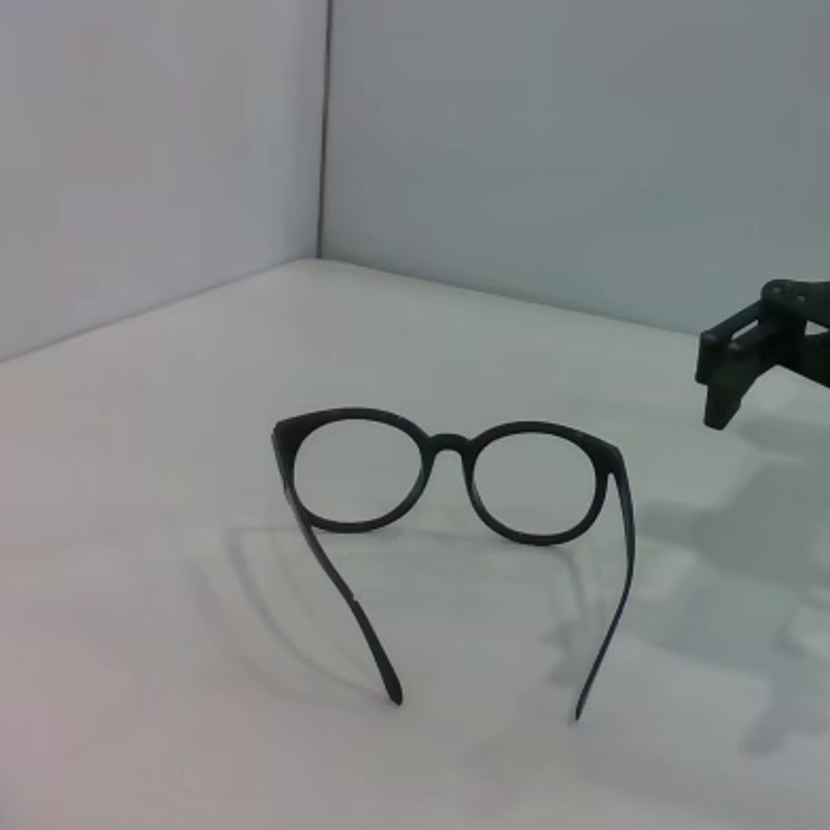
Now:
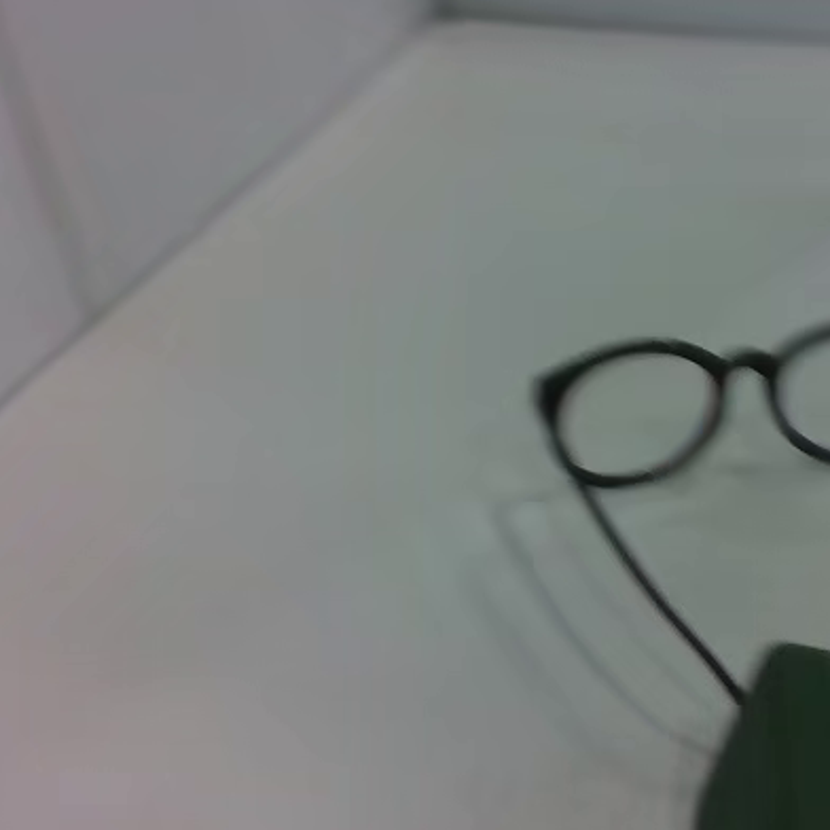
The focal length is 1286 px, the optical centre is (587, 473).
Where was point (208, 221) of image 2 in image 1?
[64, 343]
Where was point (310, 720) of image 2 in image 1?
[30, 627]
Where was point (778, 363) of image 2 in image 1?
[475, 449]
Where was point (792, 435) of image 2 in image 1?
[482, 511]
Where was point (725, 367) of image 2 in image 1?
[432, 445]
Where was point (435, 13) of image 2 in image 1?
[309, 255]
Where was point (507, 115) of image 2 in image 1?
[339, 317]
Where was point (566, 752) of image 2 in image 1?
[230, 666]
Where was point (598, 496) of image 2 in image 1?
[316, 532]
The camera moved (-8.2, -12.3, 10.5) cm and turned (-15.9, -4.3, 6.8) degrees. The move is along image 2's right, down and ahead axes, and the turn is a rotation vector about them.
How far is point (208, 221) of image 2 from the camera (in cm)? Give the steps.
Match in image 1: (64, 343)
Lens distortion: small
With the camera's turn undone = (64, 343) rotated by (15.9, 4.3, -6.8) degrees = (112, 34)
Parallax in y = 34 - 221 = -187 px
Pixels from centre = 34 - 473 = -439 px
Depth = (focal length · move down - pixels from centre · move ahead) / parallax = (1286 · (-12.3) - (-439) · 10.5) / (-187) = (-15817.8 - (-4609.5)) / (-187) = -11208.3 / (-187) = 59.9 cm
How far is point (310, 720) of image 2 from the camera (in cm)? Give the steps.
Match in image 1: (30, 627)
Lens distortion: small
With the camera's turn undone = (30, 627) rotated by (15.9, 4.3, -6.8) degrees = (142, 327)
Parallax in y = 327 - 720 = -393 px
Pixels from centre = 327 - 473 = -146 px
Depth = (focal length · move down - pixels from centre · move ahead) / parallax = (1286 · (-12.3) - (-146) · 10.5) / (-393) = (-15817.8 - (-1533)) / (-393) = -14284.8 / (-393) = 36.3 cm
